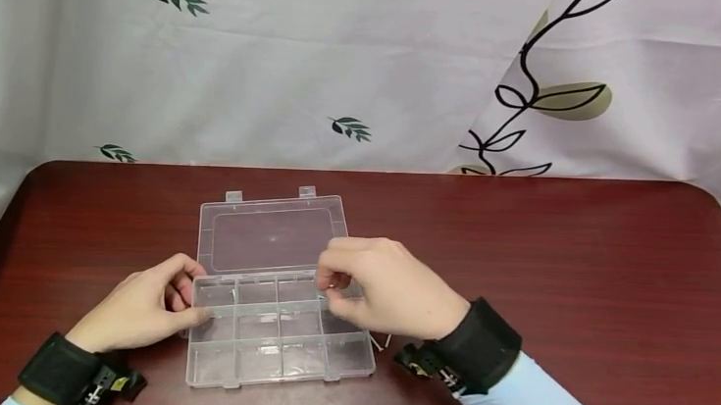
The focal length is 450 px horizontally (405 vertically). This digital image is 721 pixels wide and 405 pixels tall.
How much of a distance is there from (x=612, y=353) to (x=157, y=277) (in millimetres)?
498

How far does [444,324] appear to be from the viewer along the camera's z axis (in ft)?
1.292

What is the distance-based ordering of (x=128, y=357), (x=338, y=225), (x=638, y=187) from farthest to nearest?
(x=638, y=187) → (x=338, y=225) → (x=128, y=357)

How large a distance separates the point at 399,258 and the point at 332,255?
6.1 cm

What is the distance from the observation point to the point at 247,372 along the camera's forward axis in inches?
19.03

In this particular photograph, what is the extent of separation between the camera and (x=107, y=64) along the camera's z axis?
47.7 centimetres

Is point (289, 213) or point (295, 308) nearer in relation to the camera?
point (295, 308)

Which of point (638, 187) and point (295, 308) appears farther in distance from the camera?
point (638, 187)

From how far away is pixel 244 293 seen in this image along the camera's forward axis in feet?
1.765

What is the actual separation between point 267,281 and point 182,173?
0.786 ft

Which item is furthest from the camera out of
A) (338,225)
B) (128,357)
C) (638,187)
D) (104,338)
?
(638,187)

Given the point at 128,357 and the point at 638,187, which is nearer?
the point at 128,357

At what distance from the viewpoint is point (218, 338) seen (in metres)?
0.526

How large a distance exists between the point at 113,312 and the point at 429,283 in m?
0.303

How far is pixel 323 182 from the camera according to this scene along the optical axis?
660 mm

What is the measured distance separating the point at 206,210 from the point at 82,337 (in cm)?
24.6

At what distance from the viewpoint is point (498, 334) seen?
0.396 meters

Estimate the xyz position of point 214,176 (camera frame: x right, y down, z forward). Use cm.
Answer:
(-21.7, -4.4, 65.1)

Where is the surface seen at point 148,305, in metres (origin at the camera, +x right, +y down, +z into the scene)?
(-0.215, 0.117, 0.440)

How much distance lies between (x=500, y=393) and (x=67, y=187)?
592mm

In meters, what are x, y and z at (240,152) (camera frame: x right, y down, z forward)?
(-0.174, -0.080, 0.638)

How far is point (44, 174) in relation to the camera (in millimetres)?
606

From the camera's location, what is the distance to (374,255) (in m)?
0.405
